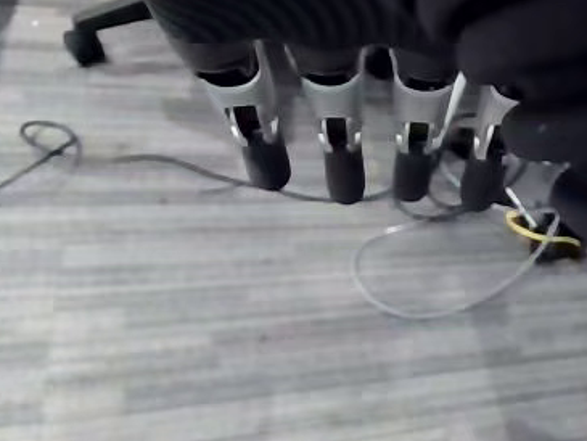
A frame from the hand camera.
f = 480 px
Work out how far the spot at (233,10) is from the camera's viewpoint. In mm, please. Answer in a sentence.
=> The estimated depth of the spot at (233,10) from the camera is 89 mm.
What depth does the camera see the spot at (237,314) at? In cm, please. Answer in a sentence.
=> The spot at (237,314) has a depth from the camera of 69.5 cm.
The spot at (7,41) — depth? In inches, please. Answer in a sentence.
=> Seen from the camera, the spot at (7,41) lies at a depth of 38.4 in.
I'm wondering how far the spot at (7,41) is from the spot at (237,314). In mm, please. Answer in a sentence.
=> The actual distance between the spot at (237,314) and the spot at (7,41) is close to 647 mm.
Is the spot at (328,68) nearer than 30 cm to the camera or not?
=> Yes
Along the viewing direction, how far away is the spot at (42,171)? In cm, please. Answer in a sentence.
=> From the lens, the spot at (42,171) is about 82.2 cm away.
